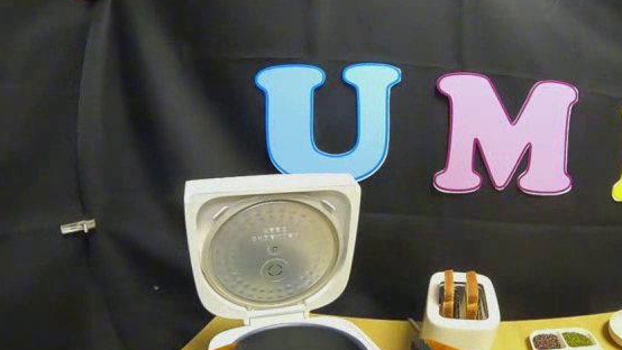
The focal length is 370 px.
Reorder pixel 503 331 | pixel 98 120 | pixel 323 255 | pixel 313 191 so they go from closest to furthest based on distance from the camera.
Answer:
1. pixel 313 191
2. pixel 323 255
3. pixel 503 331
4. pixel 98 120

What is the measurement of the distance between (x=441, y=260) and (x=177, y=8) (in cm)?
98.7

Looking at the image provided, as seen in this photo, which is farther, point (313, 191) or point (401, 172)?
point (401, 172)

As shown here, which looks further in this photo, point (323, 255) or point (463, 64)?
point (463, 64)

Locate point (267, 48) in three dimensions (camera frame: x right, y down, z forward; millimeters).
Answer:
(-102, -336, 790)

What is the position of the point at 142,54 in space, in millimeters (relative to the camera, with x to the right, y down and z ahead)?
(-449, -365, 830)

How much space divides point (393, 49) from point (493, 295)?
0.609m

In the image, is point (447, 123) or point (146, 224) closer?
point (447, 123)

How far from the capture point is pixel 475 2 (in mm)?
684

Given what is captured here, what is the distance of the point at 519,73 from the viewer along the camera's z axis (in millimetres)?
683

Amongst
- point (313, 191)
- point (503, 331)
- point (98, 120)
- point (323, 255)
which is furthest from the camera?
point (98, 120)

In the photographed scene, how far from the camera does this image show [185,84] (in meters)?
0.836

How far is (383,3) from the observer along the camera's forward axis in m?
0.728

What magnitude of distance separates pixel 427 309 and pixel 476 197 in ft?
1.097

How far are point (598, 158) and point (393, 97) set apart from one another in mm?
530

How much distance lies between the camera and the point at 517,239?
2.380ft

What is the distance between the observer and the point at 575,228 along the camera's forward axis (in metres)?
0.681

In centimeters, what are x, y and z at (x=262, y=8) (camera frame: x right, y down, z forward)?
(-12.1, -45.9, 78.0)

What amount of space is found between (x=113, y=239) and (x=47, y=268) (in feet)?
0.736

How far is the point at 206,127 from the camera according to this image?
83.9cm

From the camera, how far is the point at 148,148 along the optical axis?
0.865m

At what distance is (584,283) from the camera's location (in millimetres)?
679

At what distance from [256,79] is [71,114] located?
1.713 ft
